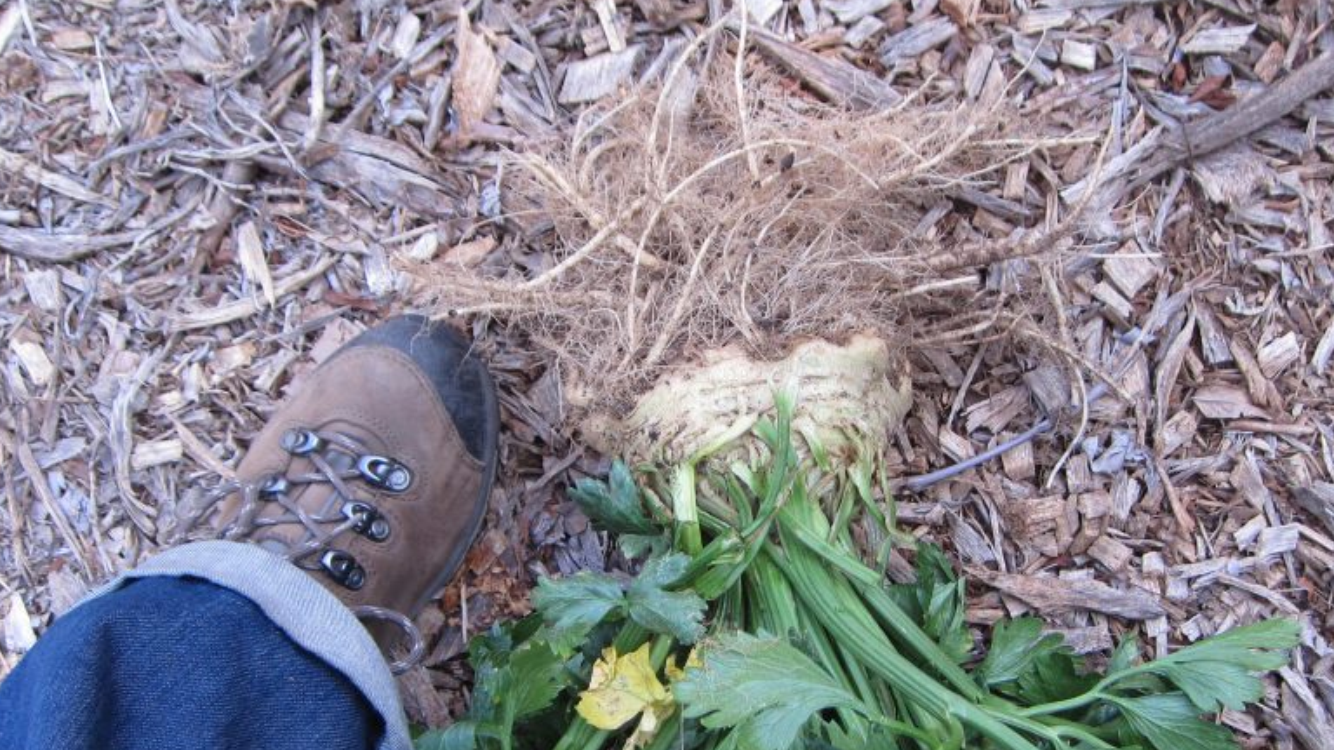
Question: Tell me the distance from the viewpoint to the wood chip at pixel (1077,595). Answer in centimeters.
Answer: 66.3 centimeters

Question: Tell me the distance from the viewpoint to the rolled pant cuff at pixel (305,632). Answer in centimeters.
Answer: 56.6 centimeters

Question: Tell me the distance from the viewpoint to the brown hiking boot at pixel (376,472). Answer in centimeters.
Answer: 66.3 centimeters

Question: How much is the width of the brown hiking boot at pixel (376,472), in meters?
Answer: 0.128 meters

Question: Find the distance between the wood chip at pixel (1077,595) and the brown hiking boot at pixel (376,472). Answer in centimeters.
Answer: 39.0 centimeters

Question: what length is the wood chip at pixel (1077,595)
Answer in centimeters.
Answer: 9.7 centimeters

